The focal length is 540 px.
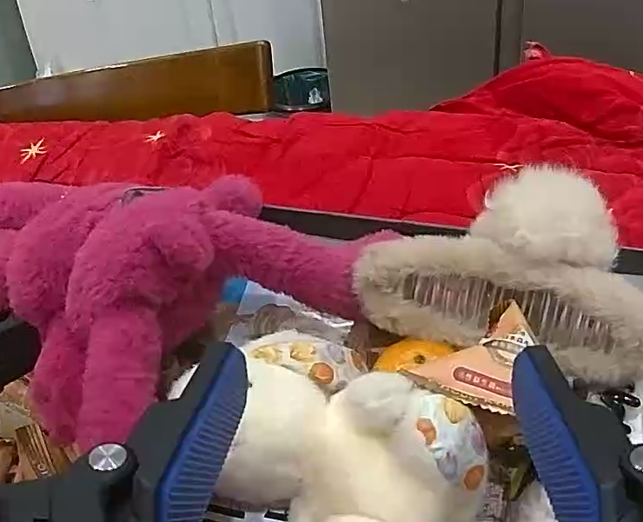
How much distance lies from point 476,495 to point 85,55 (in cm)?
203.6

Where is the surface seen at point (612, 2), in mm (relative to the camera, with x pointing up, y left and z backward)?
(521, -585, -874)

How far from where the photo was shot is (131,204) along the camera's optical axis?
0.20 metres

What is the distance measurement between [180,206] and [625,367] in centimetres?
17.2

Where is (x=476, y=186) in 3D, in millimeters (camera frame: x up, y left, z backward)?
(46, -96, -318)

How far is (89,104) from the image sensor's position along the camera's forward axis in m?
0.56

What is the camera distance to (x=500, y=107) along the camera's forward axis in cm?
37.4

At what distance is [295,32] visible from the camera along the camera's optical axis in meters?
1.54

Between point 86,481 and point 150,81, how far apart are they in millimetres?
538

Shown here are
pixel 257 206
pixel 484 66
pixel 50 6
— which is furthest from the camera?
pixel 50 6

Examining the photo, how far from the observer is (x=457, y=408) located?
0.15 m

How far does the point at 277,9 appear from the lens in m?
1.49

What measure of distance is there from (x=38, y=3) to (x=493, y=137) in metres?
1.96

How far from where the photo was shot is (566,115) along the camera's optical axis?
1.122ft

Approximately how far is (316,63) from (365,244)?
4.954 ft

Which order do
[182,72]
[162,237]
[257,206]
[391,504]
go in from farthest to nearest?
[182,72], [257,206], [162,237], [391,504]

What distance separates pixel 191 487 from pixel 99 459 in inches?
0.69

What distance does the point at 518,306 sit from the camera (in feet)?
0.60

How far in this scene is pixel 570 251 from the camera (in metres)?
0.17

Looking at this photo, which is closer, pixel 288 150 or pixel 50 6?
pixel 288 150

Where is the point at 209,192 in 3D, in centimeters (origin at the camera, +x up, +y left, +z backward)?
(3.1, 5.1, -24.0)

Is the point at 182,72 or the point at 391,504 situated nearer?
the point at 391,504

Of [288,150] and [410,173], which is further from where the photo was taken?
[288,150]
